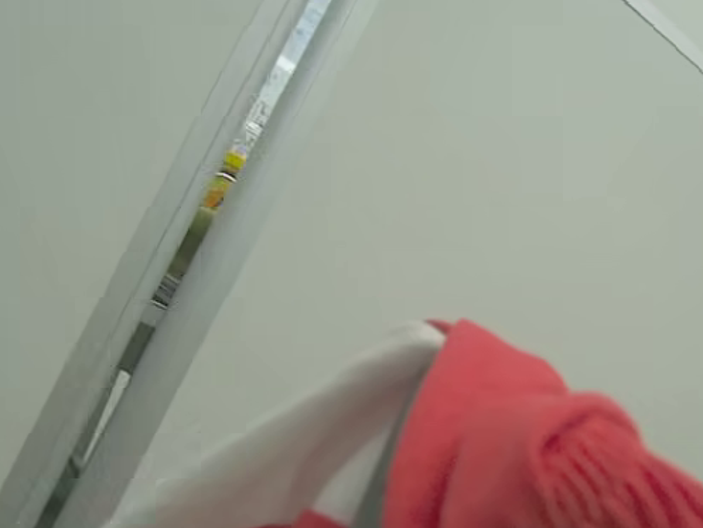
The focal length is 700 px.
nearer the camera? the spot at x=526, y=152 or the spot at x=88, y=271
=> The spot at x=88, y=271
How far are the spot at x=208, y=167 and the spot at x=88, y=271 from each other in centimeters?
=> 11 cm
What's the distance to the spot at x=205, y=81 from the camera position in centimeters?
=> 56 cm
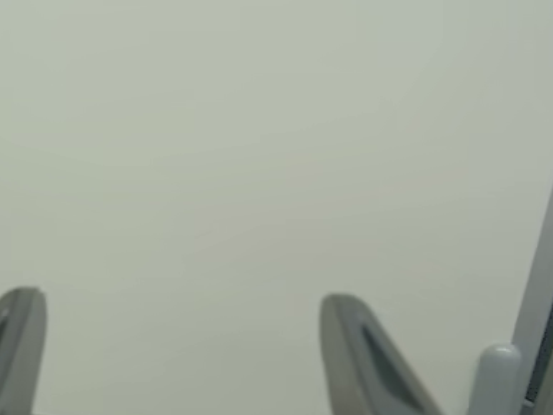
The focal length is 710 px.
How far are the spot at x=170, y=2 and the spot at x=185, y=57 from each other in centimeters?
=> 5 cm
What's the distance to the spot at x=476, y=100 from the camera position in centimeters?
=> 64 cm
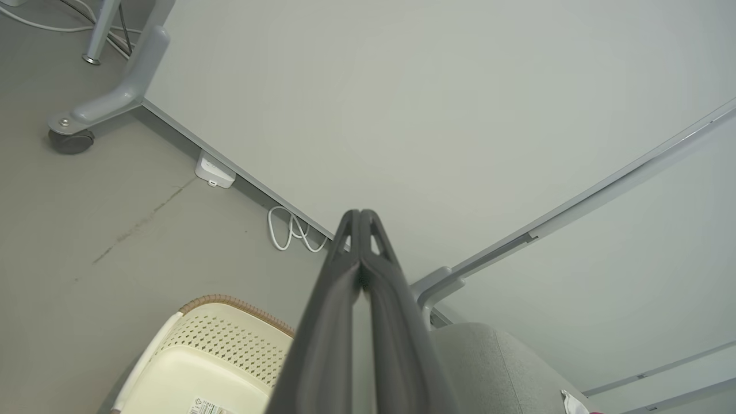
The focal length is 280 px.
How far are the spot at x=214, y=29 and the spot at x=210, y=396 from each other in centimeters?
=> 67 cm
What's the distance to the spot at x=98, y=30 from the camera position in centimeters?
=> 64 cm
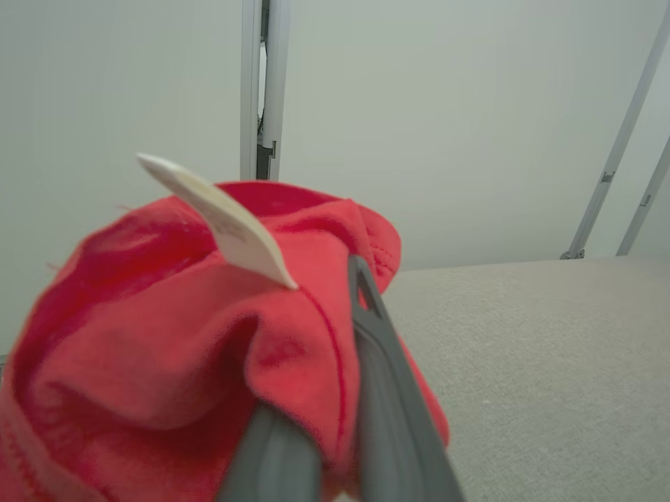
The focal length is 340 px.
How far are the spot at x=408, y=100 and the spot at x=615, y=410 from each other in centimeters?
=> 63 cm
What's the distance to the spot at x=524, y=480 from the camera position in centimeters?
=> 23 cm
